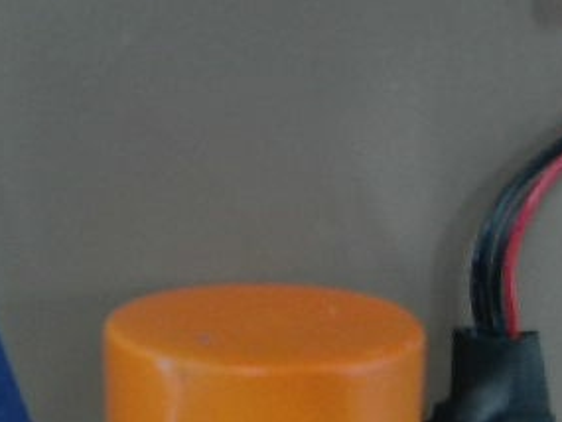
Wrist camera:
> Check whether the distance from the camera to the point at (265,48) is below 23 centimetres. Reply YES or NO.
YES
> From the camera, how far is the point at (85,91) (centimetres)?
Looks like 14.4 centimetres.
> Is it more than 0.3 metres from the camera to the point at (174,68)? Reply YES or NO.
NO
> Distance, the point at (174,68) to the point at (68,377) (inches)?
Straight line: 2.1 inches.
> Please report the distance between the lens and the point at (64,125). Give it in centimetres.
Depth: 14.3 centimetres.
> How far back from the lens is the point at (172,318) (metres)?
Looks like 0.125 metres.
